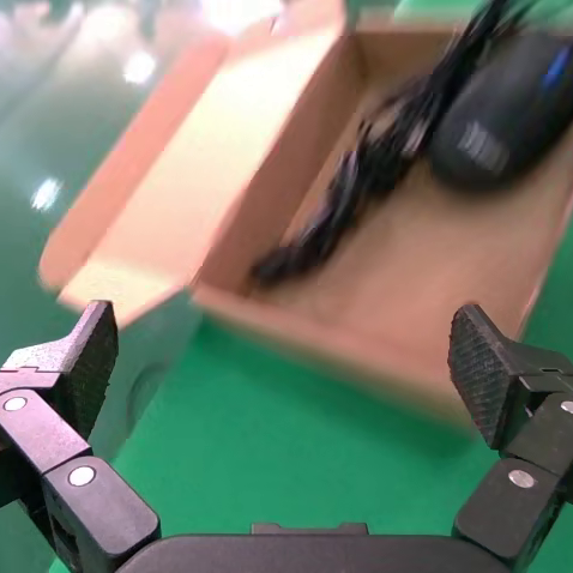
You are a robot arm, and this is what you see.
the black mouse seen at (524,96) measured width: 6.4 centimeters
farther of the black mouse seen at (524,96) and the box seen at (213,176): the box
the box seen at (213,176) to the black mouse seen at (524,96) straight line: 22.8 centimeters
